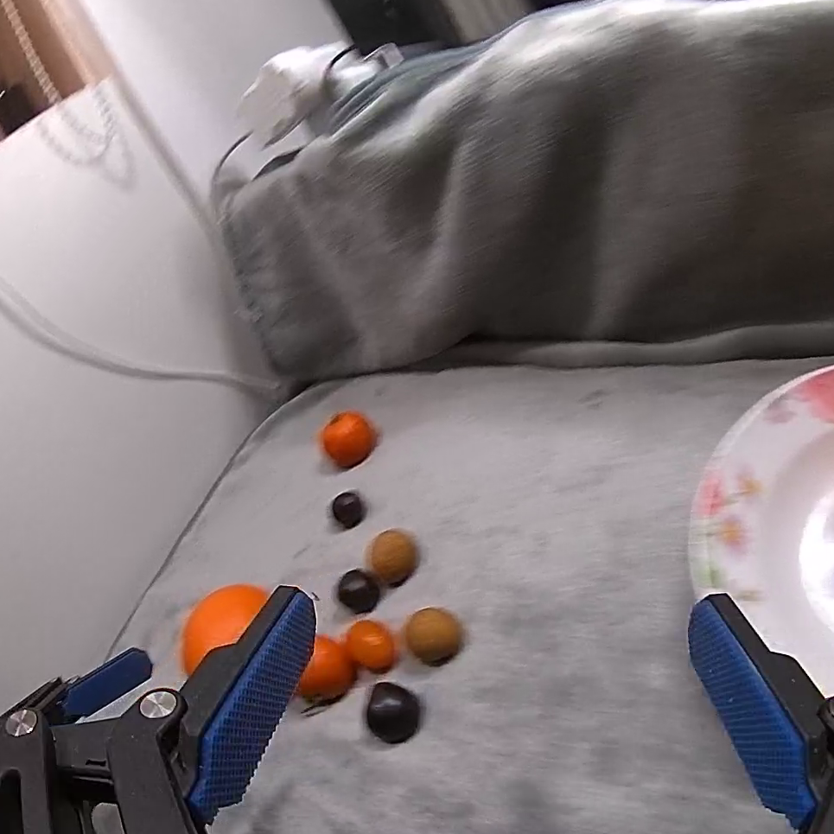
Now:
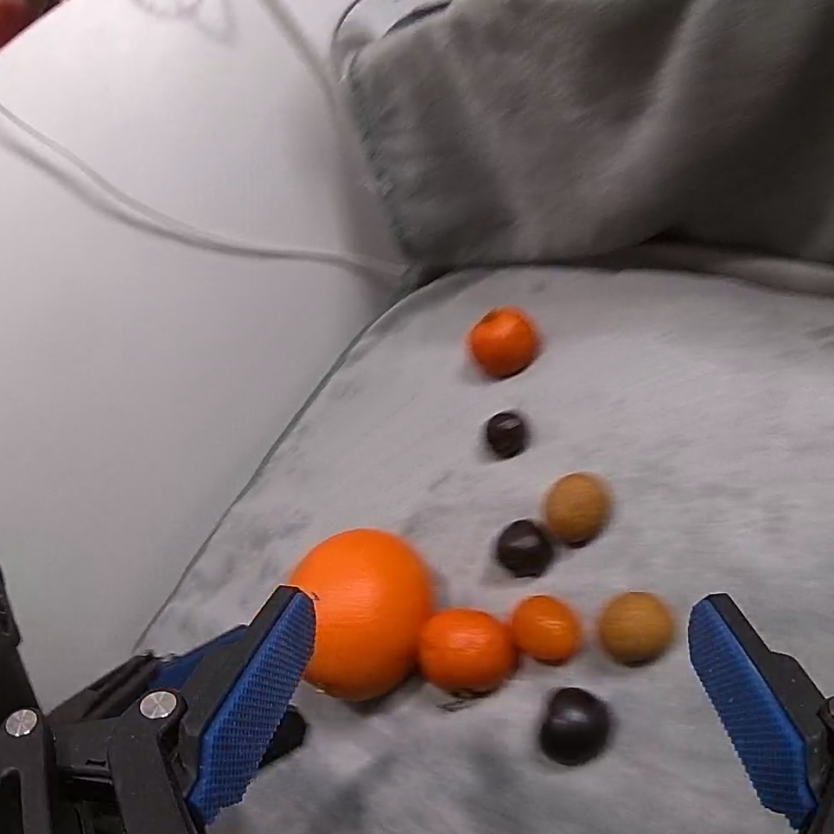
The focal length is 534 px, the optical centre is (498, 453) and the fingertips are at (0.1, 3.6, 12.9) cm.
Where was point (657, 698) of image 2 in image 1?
[454, 687]
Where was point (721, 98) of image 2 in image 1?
[486, 223]
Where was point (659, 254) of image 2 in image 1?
[471, 353]
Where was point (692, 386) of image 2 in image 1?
[484, 455]
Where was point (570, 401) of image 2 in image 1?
[395, 478]
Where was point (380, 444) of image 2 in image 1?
[259, 528]
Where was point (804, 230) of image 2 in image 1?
[579, 315]
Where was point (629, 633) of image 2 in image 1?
[424, 638]
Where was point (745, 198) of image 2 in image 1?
[526, 298]
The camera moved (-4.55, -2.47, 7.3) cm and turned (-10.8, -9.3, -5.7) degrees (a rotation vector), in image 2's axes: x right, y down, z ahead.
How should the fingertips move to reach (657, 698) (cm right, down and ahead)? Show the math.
Same point in image 1: (454, 687)
Lens distortion: too large to triangulate
Estimated depth: about 16.4 cm
Right of the camera: about 5.5 cm
Down from the camera: about 8.5 cm
From the fingertips = (right, down, depth) - fingertips = (5.5, 8.5, 16.4) - (0.1, 3.6, 12.9) = (5.4, 4.9, 3.5) cm
Between the fingers? no
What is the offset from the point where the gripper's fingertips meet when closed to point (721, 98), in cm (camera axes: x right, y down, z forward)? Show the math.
Same point in image 1: (486, 223)
Lens distortion: too large to triangulate
Estimated depth: about 18.6 cm
Right of the camera: about 10.0 cm
Down from the camera: about -16.0 cm
From the fingertips = (right, down, depth) - fingertips = (10.0, -16.0, 18.6) - (0.1, 3.6, 12.9) = (9.9, -19.6, 5.7) cm
Between the fingers? no
